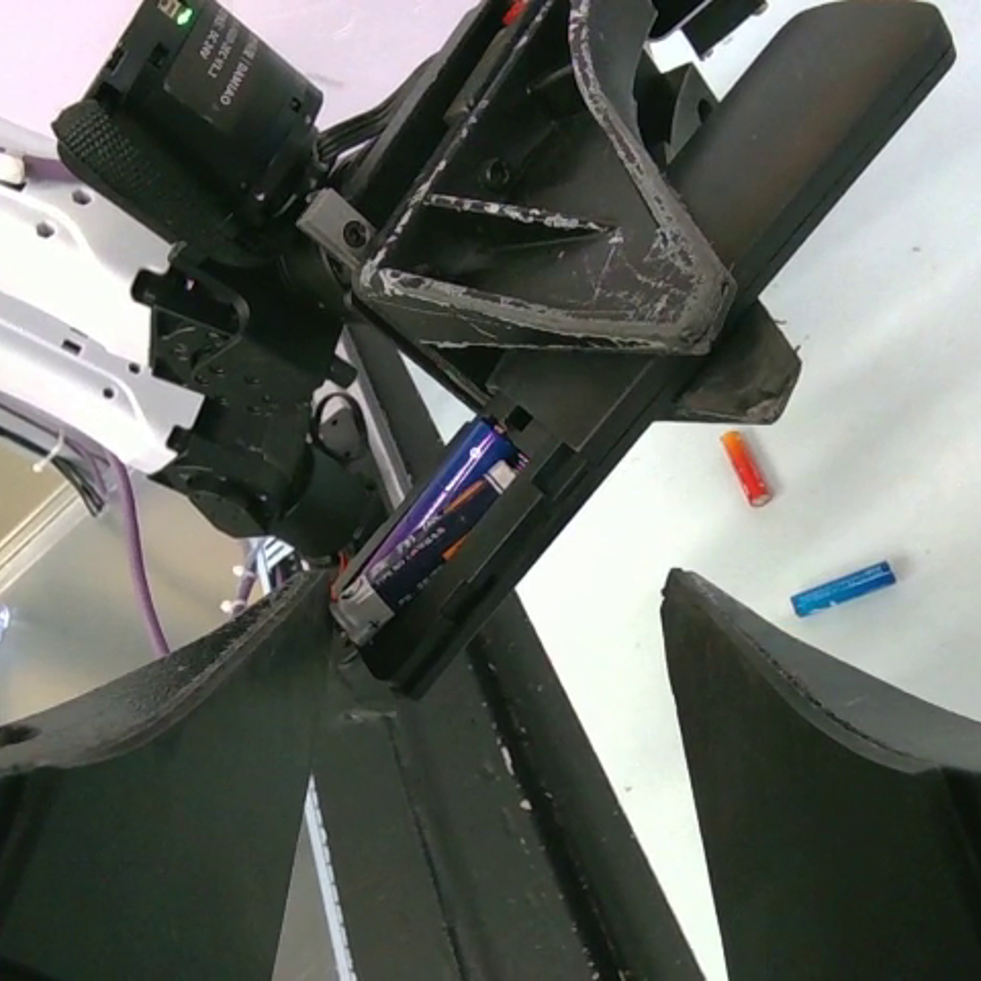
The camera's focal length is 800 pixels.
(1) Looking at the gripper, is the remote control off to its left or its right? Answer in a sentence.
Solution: I'm going with right.
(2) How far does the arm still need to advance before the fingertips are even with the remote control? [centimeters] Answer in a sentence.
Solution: I'd say 6.3 centimeters.
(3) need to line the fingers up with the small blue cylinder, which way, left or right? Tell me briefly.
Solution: Hmm, right.
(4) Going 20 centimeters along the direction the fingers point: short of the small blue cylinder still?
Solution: No
